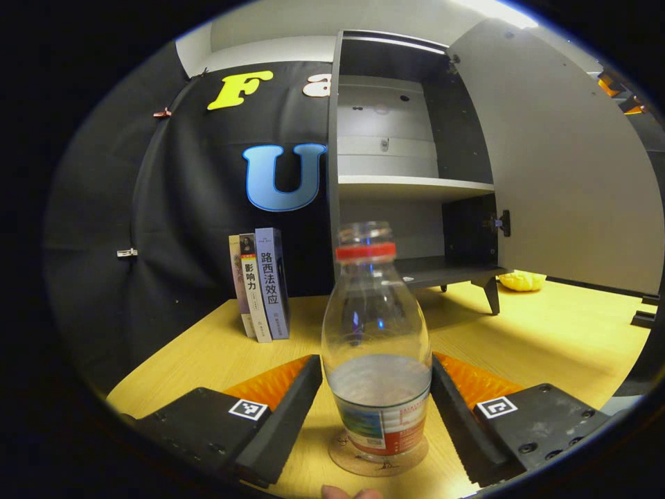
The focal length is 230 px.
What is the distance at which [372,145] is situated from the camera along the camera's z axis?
2.023 ft

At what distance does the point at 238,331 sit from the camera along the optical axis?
0.47m

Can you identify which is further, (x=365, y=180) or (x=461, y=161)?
(x=461, y=161)

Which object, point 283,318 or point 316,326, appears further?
point 316,326

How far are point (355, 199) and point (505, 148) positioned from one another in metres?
0.39

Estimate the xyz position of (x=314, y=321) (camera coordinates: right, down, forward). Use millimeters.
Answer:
(-51, 208, 544)

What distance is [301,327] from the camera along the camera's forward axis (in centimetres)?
50.6

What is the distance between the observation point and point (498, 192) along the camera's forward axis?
1.186 feet

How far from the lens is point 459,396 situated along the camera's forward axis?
7.0cm

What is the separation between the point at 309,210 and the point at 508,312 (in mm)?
718

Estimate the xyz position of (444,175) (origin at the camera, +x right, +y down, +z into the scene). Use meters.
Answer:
(0.346, -0.271, 0.602)

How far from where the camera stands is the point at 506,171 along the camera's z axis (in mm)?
324

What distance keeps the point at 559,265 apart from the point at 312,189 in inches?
30.15

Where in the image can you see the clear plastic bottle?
(377,346)

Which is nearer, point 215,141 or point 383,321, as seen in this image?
point 383,321

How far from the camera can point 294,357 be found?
0.36m

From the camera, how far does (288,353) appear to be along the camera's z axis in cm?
37.9

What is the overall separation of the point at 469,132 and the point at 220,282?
97.8 cm
